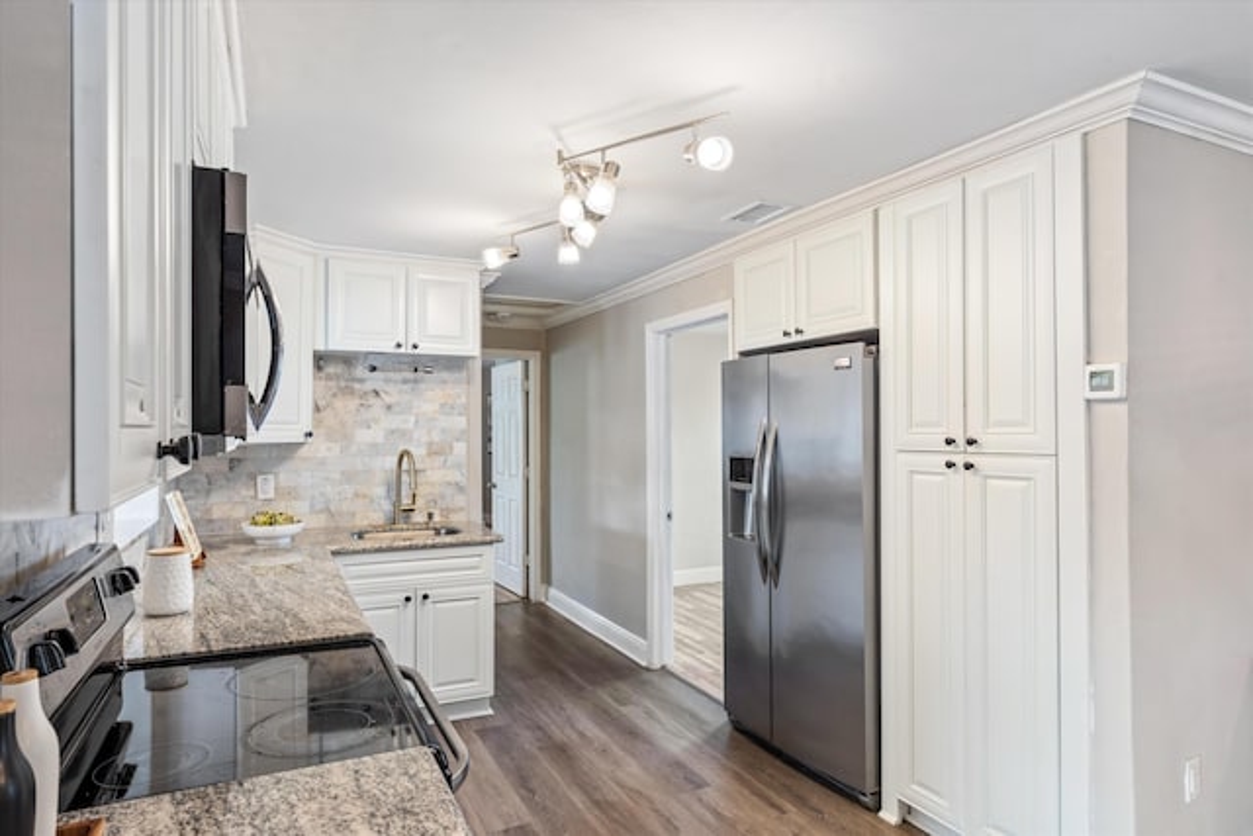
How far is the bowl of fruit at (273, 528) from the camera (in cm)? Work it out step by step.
Opposite edges: (242, 527), (304, 527)
Physical size ~ 28.4 cm
Size in pixels = 304 - 242 = 62 px
Focal length ~ 750 px
Distance = focal length * physical size / size in pixels = 750 * 28.4 / 62 = 343.5 cm
